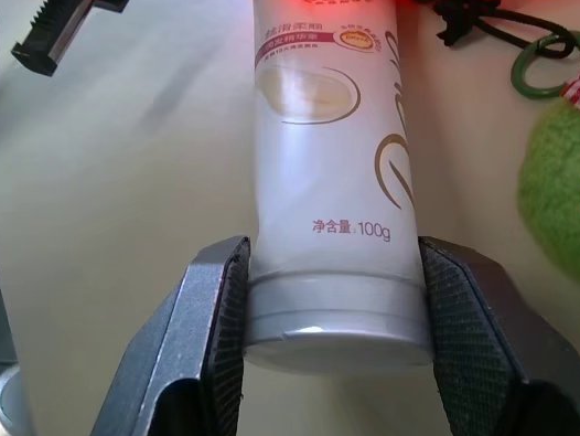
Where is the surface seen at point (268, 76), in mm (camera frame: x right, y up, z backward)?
(-6, 41, -126)

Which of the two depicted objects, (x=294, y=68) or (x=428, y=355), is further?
(x=294, y=68)

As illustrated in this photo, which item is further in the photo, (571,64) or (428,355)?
(571,64)

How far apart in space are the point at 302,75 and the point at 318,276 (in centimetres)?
6.3

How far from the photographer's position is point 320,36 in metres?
0.129

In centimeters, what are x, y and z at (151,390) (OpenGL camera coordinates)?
(-1.9, -2.3, -5.8)

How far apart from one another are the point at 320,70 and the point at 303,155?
0.101 ft

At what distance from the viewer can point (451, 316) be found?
0.077 m

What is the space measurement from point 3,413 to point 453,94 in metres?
0.319

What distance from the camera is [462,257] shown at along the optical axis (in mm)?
82

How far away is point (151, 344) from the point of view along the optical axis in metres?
0.064

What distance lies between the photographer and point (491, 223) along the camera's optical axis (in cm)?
11.5

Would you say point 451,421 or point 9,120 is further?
point 9,120

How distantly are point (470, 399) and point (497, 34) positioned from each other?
125mm

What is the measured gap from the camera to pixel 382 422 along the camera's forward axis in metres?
0.094

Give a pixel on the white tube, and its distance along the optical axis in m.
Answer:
(328,172), 0.100 m

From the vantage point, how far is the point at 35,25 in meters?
0.166

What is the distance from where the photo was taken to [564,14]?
0.139 metres
